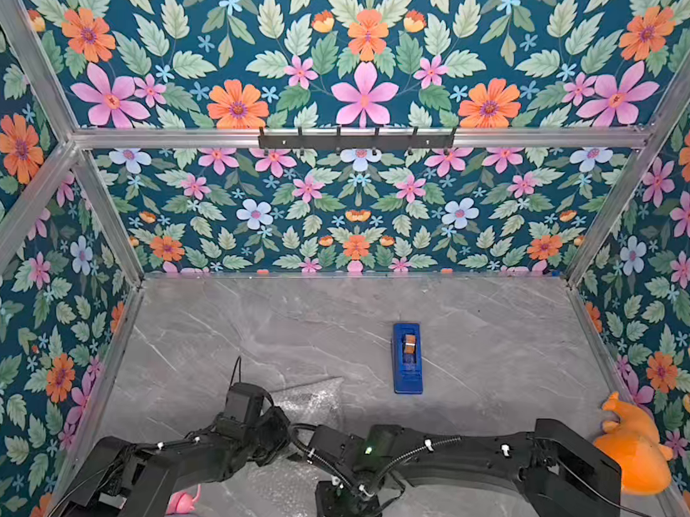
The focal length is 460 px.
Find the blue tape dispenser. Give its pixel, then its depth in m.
(406, 337), 1.011 m
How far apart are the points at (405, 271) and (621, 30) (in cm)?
66.2
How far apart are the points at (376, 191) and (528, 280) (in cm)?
48.9
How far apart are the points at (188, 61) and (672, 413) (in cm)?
117.1
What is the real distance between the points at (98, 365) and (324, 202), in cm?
66.6
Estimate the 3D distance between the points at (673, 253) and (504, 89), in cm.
47.2
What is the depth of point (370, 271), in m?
1.255
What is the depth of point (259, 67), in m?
0.850
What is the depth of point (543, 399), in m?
1.004
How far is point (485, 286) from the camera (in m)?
1.231
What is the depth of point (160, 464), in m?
0.482
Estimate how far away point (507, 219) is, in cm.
113.6
